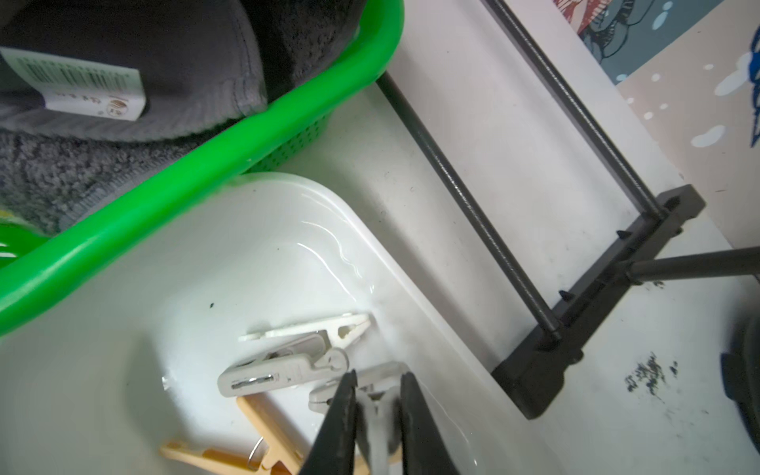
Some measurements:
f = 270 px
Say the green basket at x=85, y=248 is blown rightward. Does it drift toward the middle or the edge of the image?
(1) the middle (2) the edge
(1)

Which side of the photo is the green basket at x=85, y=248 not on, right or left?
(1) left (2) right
(2)

